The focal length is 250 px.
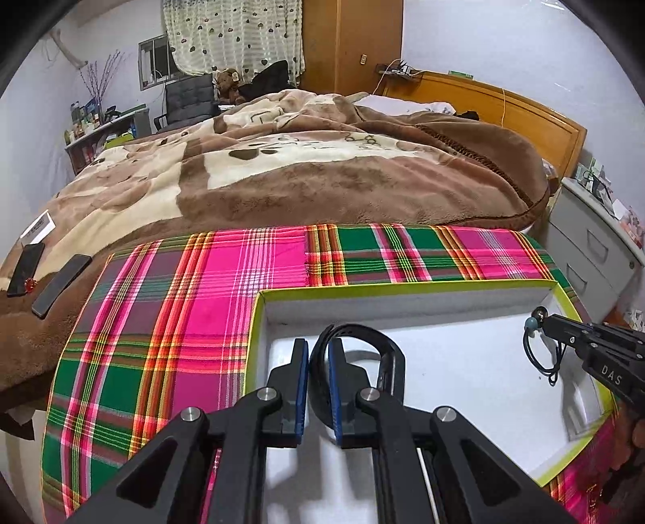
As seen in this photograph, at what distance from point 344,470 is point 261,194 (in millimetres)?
431

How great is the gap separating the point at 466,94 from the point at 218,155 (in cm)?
136.6

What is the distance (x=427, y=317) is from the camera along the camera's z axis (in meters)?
0.170

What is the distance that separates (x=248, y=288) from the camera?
0.195 meters

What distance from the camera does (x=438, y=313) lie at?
0.559 ft

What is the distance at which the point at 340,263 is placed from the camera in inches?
8.52

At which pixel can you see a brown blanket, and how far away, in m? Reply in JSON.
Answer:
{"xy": [322, 177], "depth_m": 0.478}

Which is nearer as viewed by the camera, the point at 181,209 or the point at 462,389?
the point at 462,389

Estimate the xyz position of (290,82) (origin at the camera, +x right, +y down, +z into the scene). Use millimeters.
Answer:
(-281, -1892, 1770)

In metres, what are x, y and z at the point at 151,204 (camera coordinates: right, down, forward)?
(-0.343, -0.157, 0.403)

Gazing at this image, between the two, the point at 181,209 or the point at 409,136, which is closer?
the point at 181,209

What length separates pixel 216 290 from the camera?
19.2 cm

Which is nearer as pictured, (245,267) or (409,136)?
(245,267)

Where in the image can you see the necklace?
(536, 355)

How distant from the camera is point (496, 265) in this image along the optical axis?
0.225 metres

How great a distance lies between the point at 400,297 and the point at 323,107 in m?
1.098

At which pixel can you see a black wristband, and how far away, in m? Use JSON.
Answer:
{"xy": [386, 355], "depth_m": 0.137}

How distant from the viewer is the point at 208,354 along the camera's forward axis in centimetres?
15.3

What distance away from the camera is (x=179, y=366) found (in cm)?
14.4

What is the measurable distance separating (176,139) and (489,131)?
46.19 inches
